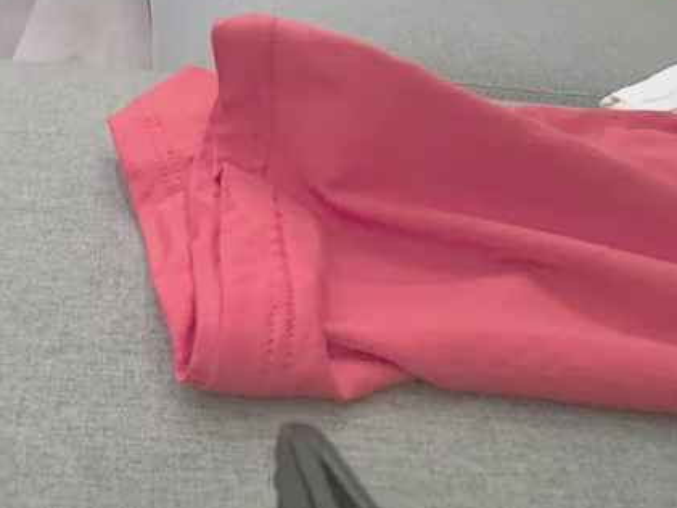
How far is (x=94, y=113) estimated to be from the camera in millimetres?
320

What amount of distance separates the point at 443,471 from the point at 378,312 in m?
0.045

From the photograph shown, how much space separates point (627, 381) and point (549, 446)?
0.090ft

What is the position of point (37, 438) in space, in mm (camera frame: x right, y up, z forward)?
(-64, -39, 161)

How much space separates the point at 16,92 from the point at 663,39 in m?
0.574

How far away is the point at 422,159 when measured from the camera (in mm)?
242

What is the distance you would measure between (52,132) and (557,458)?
20.7cm

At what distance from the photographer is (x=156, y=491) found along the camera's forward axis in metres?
0.158

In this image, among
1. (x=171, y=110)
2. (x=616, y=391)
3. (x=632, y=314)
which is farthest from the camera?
(x=171, y=110)

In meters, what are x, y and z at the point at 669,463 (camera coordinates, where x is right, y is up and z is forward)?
(0.077, -0.050, 0.206)

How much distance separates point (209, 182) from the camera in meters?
0.235

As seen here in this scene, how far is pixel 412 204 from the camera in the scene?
245mm

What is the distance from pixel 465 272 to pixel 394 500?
83mm

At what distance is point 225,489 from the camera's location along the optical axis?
0.163 metres

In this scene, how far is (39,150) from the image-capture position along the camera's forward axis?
278mm

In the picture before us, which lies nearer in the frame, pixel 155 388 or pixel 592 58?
pixel 155 388

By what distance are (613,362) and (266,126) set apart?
4.32 inches

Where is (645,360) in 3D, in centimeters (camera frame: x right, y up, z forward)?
(7.3, -2.7, 21.5)

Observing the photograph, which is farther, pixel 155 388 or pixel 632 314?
pixel 632 314

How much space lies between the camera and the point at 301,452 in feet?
0.327

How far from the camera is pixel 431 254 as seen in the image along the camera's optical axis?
0.242 metres

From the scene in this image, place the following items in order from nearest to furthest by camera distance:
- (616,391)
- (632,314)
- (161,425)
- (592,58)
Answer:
(161,425)
(616,391)
(632,314)
(592,58)

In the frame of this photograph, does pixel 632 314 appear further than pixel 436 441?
Yes
